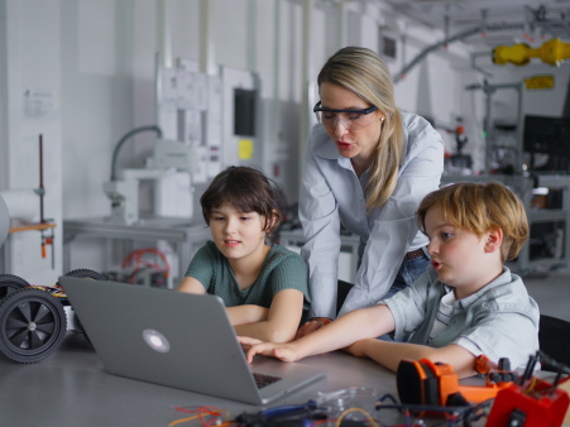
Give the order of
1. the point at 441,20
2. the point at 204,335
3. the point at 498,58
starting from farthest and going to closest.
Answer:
the point at 441,20 → the point at 498,58 → the point at 204,335

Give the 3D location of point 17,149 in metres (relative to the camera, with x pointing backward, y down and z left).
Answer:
(-3.50, -0.33, 1.40)

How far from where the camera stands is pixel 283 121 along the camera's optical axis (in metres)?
7.06

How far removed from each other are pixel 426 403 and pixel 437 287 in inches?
21.6

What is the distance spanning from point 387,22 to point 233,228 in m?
7.70

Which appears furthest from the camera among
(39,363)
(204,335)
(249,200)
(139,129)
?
(139,129)

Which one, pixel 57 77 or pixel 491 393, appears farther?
pixel 57 77

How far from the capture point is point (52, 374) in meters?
1.25

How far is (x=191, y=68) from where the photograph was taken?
5474mm

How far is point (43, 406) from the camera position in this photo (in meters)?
1.09

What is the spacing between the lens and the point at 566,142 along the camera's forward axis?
653cm

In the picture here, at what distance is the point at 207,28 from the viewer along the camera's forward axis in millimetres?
5406

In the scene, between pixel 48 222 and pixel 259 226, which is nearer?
pixel 259 226

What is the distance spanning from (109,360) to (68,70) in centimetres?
361

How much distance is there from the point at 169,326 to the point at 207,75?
4.34 meters

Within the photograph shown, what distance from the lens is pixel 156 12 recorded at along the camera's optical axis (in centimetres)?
517

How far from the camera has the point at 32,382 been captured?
1.21m

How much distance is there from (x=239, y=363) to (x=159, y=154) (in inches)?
141

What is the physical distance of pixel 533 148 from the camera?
6.63 m

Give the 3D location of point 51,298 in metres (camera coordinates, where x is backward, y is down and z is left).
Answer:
(-1.36, 0.17, 0.47)

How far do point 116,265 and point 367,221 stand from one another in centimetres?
332

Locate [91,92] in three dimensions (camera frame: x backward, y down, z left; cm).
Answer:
(-463, -83, 133)

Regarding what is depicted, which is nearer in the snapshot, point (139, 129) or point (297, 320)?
point (297, 320)
